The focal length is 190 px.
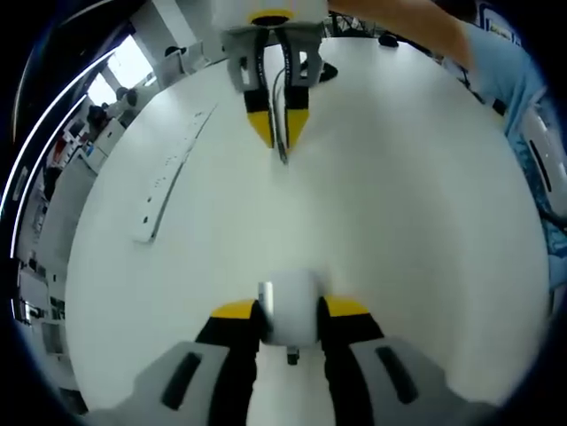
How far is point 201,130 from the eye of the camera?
0.906 feet

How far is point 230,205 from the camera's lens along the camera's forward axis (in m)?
0.18

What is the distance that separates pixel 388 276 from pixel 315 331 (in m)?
0.07

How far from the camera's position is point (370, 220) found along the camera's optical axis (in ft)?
0.46

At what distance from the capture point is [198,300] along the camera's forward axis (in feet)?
0.47

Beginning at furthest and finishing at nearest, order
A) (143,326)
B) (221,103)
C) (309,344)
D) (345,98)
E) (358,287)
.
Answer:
1. (221,103)
2. (345,98)
3. (143,326)
4. (358,287)
5. (309,344)

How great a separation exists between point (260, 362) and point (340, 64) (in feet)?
1.61

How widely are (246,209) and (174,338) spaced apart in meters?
0.15

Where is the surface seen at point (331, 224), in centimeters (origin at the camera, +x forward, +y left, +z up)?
(14.8, -3.6, -0.9)

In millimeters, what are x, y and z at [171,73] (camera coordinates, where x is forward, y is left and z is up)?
(1297, 1240, 1508)

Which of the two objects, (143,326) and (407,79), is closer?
(143,326)

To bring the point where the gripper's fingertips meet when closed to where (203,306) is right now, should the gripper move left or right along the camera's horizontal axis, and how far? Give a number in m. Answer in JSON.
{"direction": "left", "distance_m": 0.071}

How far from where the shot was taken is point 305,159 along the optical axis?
18.5 centimetres

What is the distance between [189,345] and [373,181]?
17.5 cm

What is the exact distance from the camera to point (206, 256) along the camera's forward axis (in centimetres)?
16.2

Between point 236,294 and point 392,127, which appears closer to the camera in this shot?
point 236,294

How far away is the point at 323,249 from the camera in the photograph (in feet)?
0.46

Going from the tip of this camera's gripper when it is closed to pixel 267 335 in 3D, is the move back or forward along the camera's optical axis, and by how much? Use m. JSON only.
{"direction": "back", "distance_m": 0.035}

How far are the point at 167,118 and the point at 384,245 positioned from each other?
54.4 cm

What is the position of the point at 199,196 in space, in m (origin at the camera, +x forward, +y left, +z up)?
(0.200, 0.100, 0.019)

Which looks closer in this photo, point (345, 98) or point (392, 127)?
point (392, 127)

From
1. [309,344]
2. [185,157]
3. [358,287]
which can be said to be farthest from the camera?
[185,157]

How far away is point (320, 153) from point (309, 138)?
1.06 inches

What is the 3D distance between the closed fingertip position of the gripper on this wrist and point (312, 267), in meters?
0.03

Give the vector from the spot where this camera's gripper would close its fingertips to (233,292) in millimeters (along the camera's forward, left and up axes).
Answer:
(16, 41, -15)

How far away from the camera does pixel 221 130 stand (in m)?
0.26

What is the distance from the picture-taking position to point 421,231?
0.12 metres
